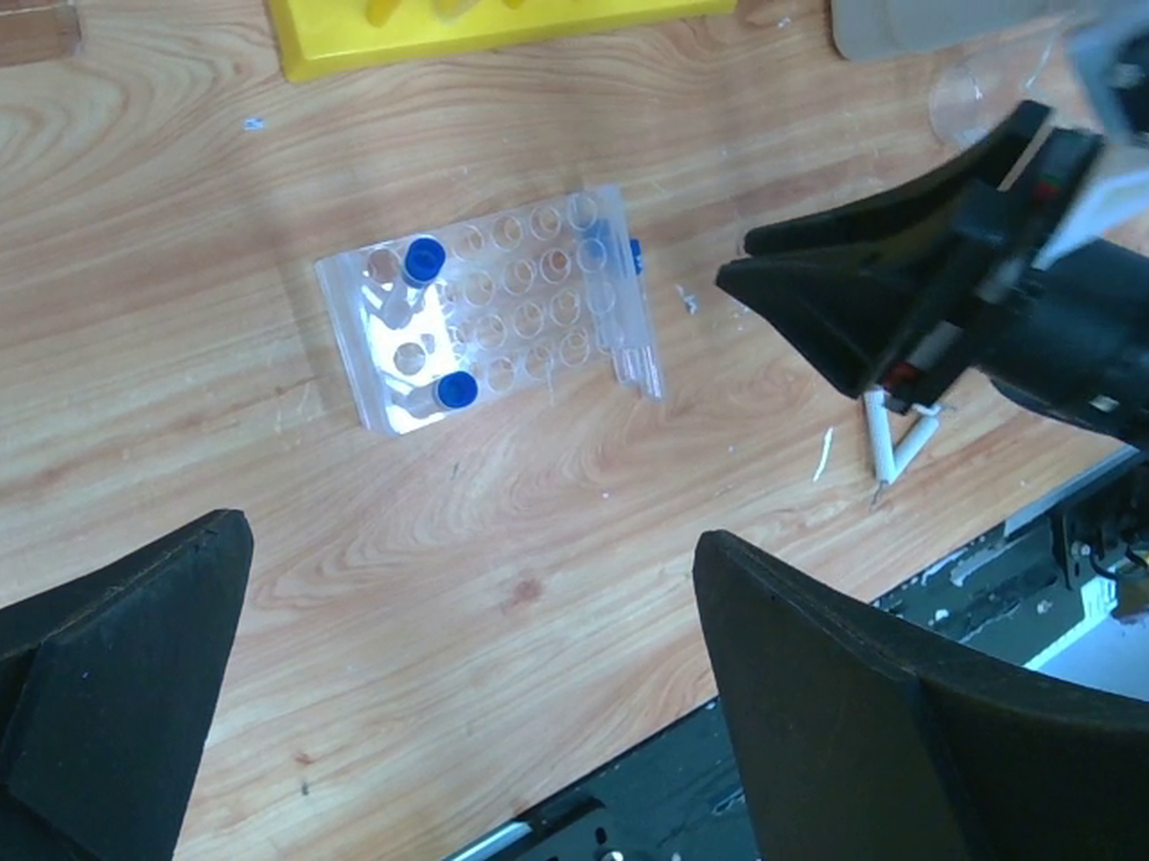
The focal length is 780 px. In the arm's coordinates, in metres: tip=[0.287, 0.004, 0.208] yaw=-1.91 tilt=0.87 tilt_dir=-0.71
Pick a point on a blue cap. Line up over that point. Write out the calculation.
Blue cap: at (455, 386)
Where the gripper would land: (288, 445)
Gap right in the image ≈ 0.045 m
Gap up in the image ≈ 0.026 m
Image right, in the arm's axes = (cos(yaw), sin(yaw)) = (cos(-1.91), sin(-1.91)) = (-0.333, -0.943)
Image up, in the arm's axes = (-sin(yaw), cos(yaw)) = (0.943, -0.333)
Move = gap right * image right + gap up * image up = 0.045 * (-0.333, -0.943) + 0.026 * (0.943, -0.333) = (0.010, -0.051) m
Target = tip + move = (0.287, 0.004) + (0.010, -0.051) = (0.297, -0.047) m
Distance to move = sqrt(0.010^2 + (-0.051)^2) = 0.052 m
Lined up before the move (within 0.02 m)? 0.052 >= 0.02, so no
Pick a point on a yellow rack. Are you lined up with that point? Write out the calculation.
Yellow rack: at (333, 36)
Where the gripper would land: (288, 445)
Gap right in the image ≈ 0.014 m
Gap up in the image ≈ 0.164 m
Image right, in the arm's axes = (cos(yaw), sin(yaw)) = (cos(-1.91), sin(-1.91)) = (-0.333, -0.943)
Image up, in the arm's axes = (-sin(yaw), cos(yaw)) = (0.943, -0.333)
Move = gap right * image right + gap up * image up = 0.014 * (-0.333, -0.943) + 0.164 * (0.943, -0.333) = (0.150, -0.068) m
Target = tip + move = (0.287, 0.004) + (0.150, -0.068) = (0.437, -0.064) m
Distance to move = sqrt(0.150^2 + (-0.068)^2) = 0.165 m
Lined up (within 0.02 m)? 0.165 >= 0.02, so no
